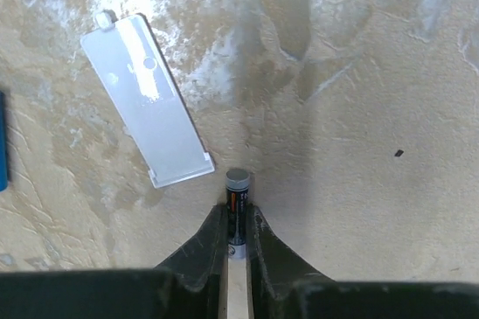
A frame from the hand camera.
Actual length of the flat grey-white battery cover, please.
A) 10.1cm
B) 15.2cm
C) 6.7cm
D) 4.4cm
C) 6.7cm
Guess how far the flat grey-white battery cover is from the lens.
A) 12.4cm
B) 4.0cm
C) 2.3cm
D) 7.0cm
A) 12.4cm
